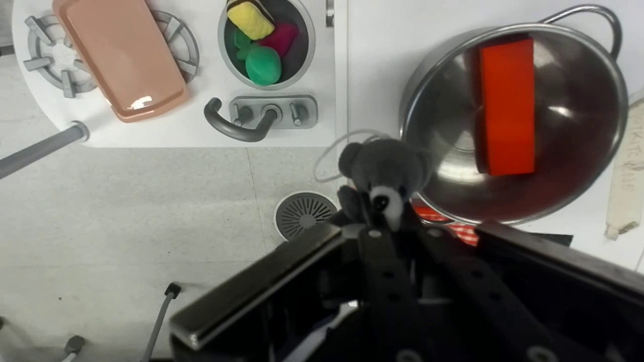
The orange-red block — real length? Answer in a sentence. The longest visible dimension of the orange-red block is 8.6 cm.
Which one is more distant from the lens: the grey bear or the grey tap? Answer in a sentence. Of the pair the grey bear and the grey tap, the one farther out is the grey tap.
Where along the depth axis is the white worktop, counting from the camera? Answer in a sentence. Seen from the camera, the white worktop lies at a depth of 71.1 cm.
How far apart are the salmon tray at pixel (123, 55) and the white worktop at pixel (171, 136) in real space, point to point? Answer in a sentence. distance from the salmon tray to the white worktop is roughly 15.9 cm
